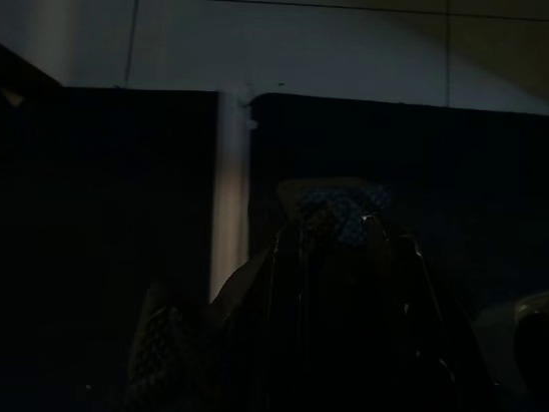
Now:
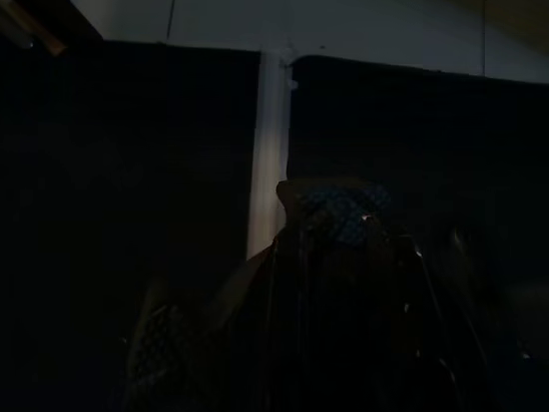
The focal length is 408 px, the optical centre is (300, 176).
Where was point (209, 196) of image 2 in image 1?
[170, 241]
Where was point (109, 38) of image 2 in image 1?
[68, 85]
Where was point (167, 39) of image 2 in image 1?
[126, 83]
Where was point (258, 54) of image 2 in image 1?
[216, 94]
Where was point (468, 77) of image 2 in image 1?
[431, 108]
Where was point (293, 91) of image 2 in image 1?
[252, 131]
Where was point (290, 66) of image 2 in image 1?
[248, 105]
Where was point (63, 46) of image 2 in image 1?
[23, 98]
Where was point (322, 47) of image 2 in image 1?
[280, 84]
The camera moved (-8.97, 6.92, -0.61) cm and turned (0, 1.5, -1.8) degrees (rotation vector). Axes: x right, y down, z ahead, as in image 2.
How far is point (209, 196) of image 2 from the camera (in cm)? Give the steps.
Match in image 1: (170, 241)
Lens distortion: small
With the camera's turn undone = (170, 241) rotated by (0, -1.5, 1.8) degrees = (156, 237)
Parallax in x = 156 − 209 = -53 px
Pixels from centre = 156 − 300 = -144 px
Depth = (focal length × move right − pixels from centre × move ahead) ÷ parallax = (408 × (-8.97) − (-144) × (-0.61)) ÷ (-53) = (-3659.76 − 87.84) ÷ (-53) = -3747.6 ÷ (-53) = 70.7 cm
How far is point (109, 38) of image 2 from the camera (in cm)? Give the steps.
Match in image 1: (68, 85)
Lens distortion: small
With the camera's turn undone = (68, 85) rotated by (0, -1.5, 1.8) degrees = (57, 76)
Parallax in x = 57 − 109 = -52 px
Pixels from centre = 57 − 300 = -243 px
Depth = (focal length × move right − pixels from centre × move ahead) ÷ parallax = (408 × (-8.97) − (-243) × (-0.61)) ÷ (-52) = (-3659.76 − 148.23) ÷ (-52) = -3807.99 ÷ (-52) = 73.2 cm
